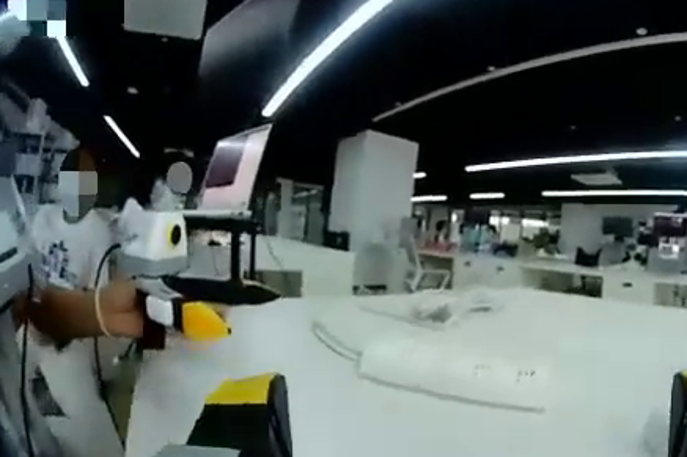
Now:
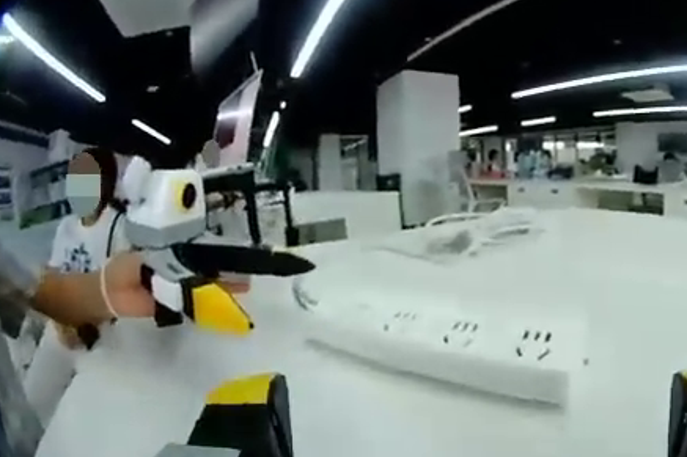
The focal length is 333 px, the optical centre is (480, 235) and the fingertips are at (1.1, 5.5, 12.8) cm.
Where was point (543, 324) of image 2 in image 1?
[525, 366]
